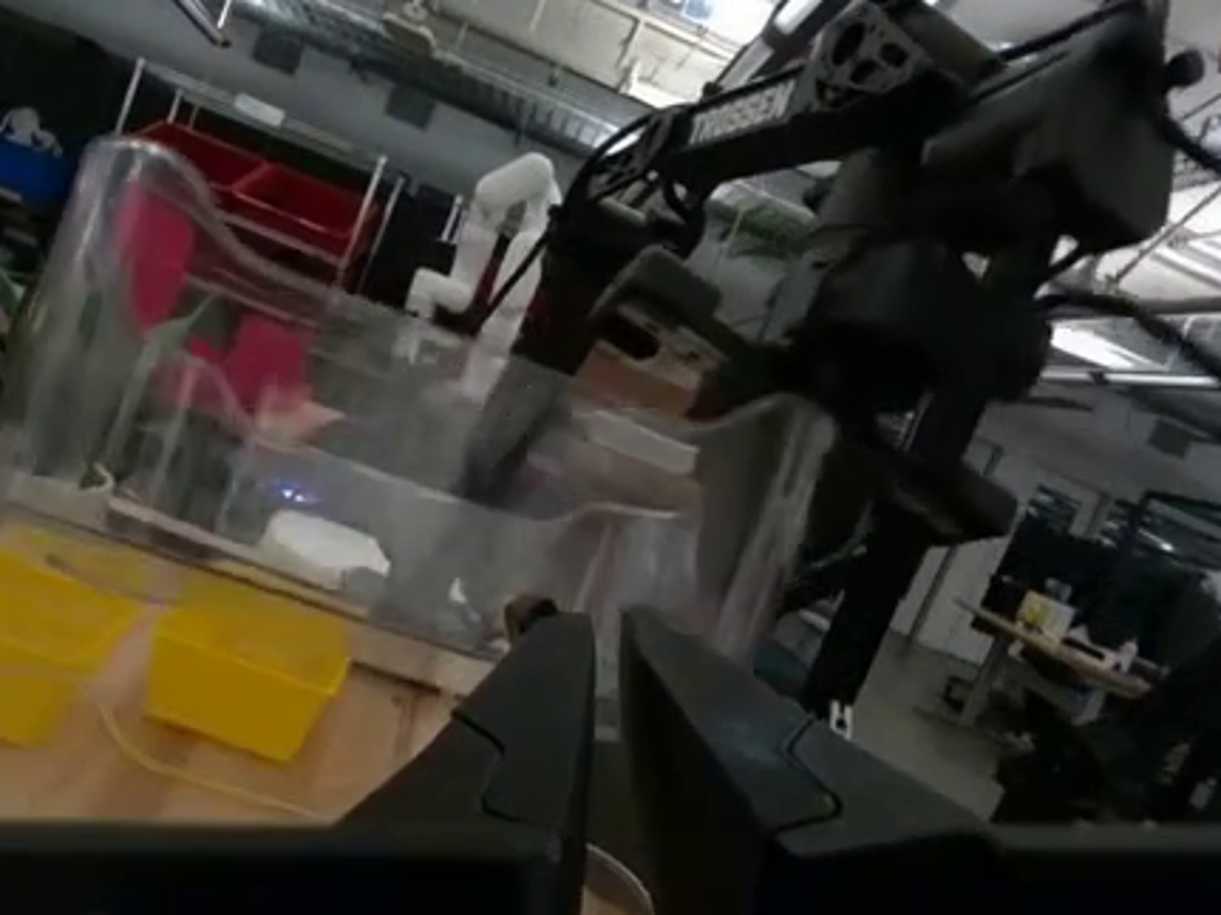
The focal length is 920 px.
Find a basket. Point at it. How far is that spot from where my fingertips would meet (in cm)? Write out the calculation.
Where the fingertips would meet: at (618, 656), depth ≈ 11.0 cm
Basket: at (239, 675), depth ≈ 55.4 cm
Forward = object depth − fingertip depth = 55.4 − 11.0 = 44.4 cm
Right of the fingertips ≈ -18.8 cm
Down from the fingertips ≈ 9.0 cm
Straight-line distance = √(forward² + right² + down²) = √(44.4² + (-18.8)² + 9.0²) = 49.0 cm
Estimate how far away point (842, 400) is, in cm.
36.9
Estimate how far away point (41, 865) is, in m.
0.034
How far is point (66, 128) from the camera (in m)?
4.183
